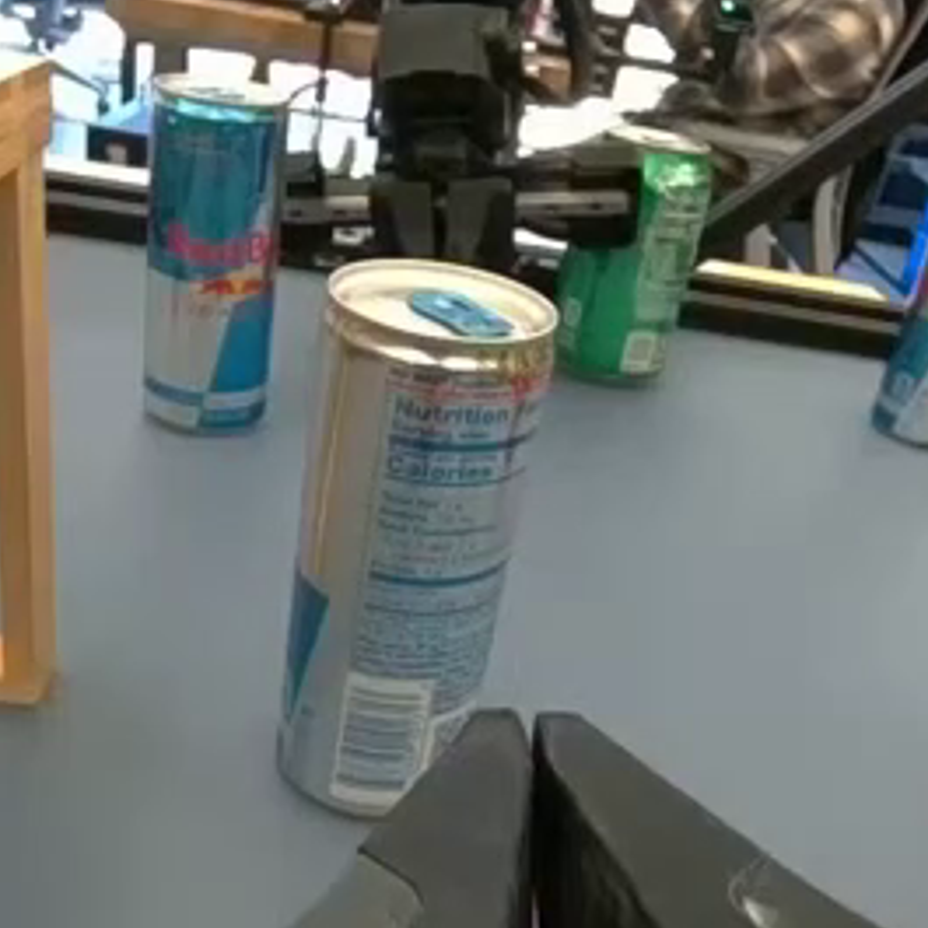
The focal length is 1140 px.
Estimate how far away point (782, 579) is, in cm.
43.9
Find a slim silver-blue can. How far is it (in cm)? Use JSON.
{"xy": [414, 527], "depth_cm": 26.2}
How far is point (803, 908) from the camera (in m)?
0.067
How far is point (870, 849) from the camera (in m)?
0.311
